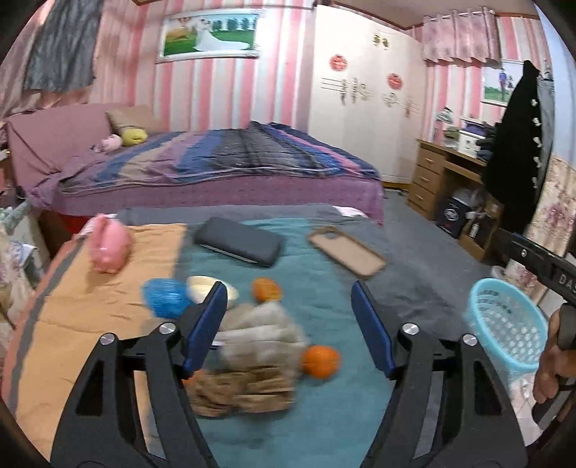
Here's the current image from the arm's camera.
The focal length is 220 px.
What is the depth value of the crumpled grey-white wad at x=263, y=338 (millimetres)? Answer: 193 mm
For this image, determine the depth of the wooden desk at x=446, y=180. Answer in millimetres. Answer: 1674 mm
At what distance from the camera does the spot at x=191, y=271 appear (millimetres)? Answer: 315 mm
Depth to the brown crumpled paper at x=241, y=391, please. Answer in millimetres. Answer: 151 mm
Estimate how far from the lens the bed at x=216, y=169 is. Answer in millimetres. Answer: 882 mm
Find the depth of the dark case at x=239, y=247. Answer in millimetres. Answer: 359 mm
